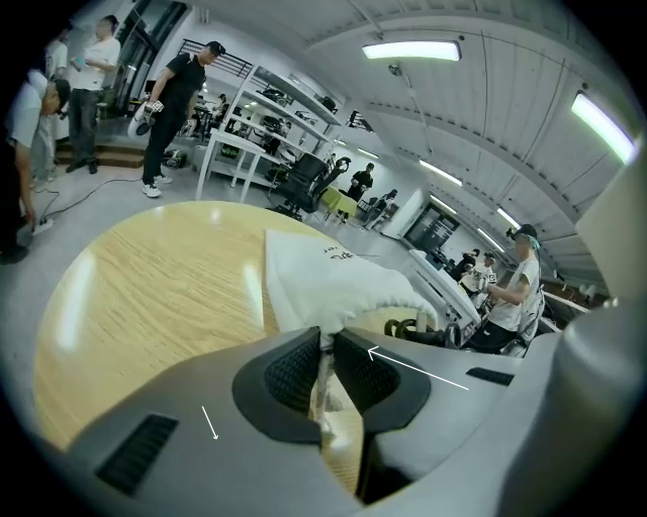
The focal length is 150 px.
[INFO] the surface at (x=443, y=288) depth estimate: 0.73 meters.
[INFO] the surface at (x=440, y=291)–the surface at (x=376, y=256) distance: 2.61 meters.
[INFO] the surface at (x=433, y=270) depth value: 0.78 meters.
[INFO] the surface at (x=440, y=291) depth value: 0.75 meters.
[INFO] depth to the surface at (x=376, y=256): 3.31 meters.
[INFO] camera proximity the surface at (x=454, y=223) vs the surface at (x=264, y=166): The surface at (x=264, y=166).
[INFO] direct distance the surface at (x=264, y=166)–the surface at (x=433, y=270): 3.44 meters.
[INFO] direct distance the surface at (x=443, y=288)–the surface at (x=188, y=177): 3.04 meters.
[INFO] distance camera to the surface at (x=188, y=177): 1.61 meters.
